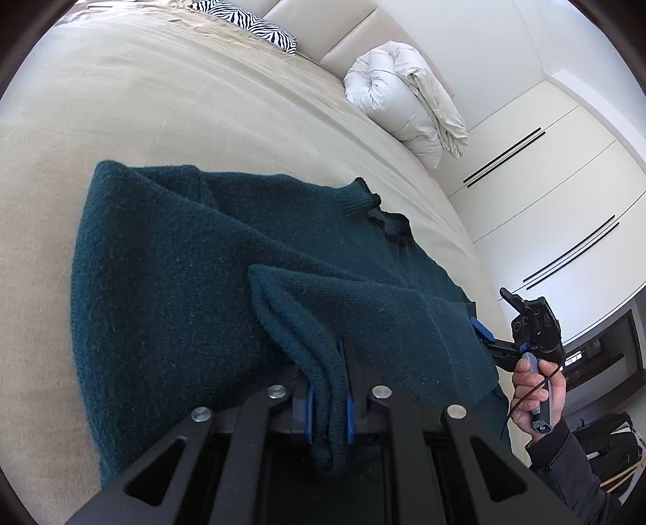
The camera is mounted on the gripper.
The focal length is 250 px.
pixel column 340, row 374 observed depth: 87 millimetres
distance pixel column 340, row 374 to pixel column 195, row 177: 109 millimetres
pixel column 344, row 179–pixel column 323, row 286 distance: 177 millimetres
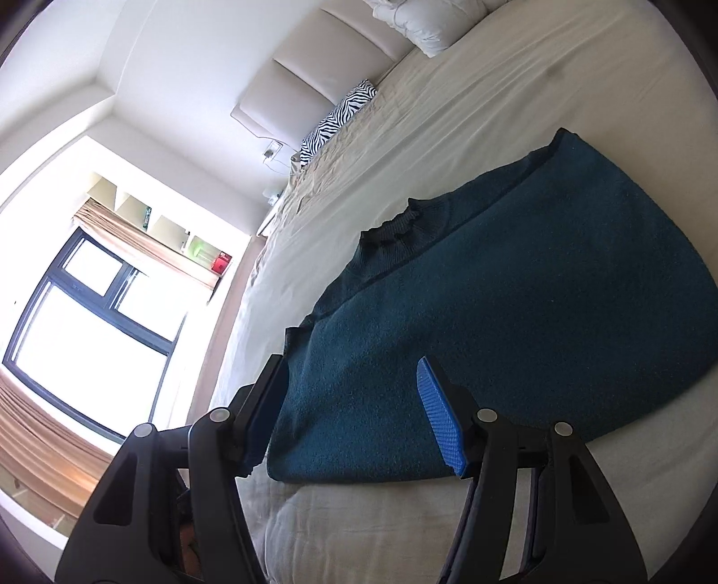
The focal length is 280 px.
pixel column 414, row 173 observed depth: 430 millimetres
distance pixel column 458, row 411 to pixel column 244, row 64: 2085 millimetres
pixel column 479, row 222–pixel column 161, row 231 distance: 2757 millimetres
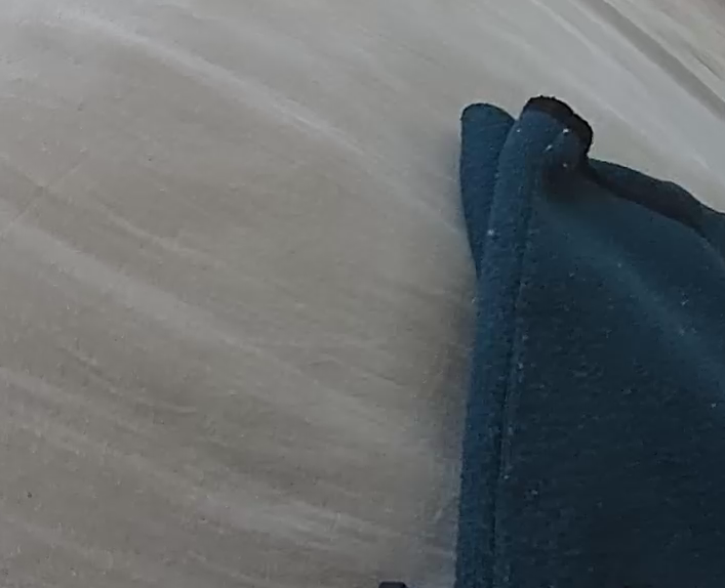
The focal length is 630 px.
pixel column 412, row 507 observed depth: 119 millimetres
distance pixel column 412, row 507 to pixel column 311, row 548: 24 millimetres
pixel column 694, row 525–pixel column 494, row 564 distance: 60 millimetres
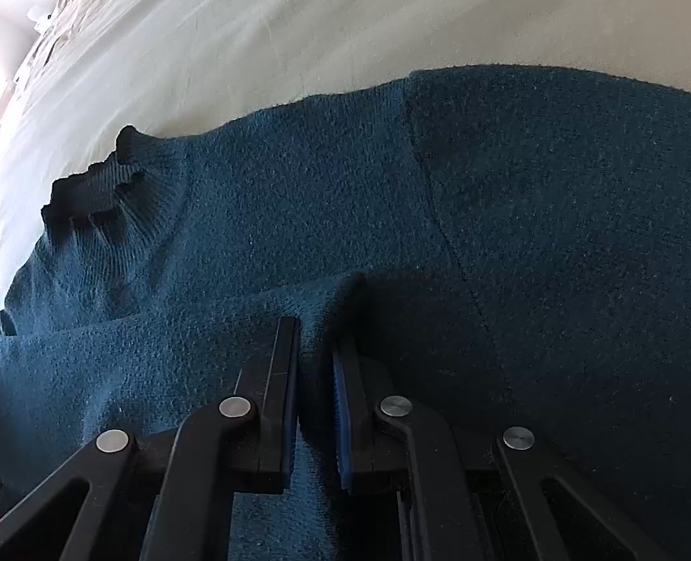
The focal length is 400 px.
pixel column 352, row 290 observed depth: 115 millimetres
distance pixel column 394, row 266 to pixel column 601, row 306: 60 millimetres
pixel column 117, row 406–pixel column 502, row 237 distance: 167 millimetres
